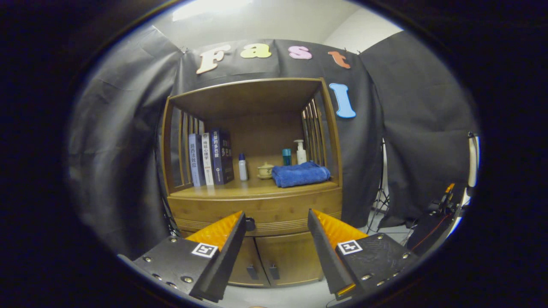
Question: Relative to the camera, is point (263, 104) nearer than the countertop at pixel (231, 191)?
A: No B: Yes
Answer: A

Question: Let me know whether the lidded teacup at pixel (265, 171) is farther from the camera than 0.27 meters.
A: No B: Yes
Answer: B

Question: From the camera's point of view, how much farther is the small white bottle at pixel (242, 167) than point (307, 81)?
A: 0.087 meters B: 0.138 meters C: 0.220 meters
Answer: C

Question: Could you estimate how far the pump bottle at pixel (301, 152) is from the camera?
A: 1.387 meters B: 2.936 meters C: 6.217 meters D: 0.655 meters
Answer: D

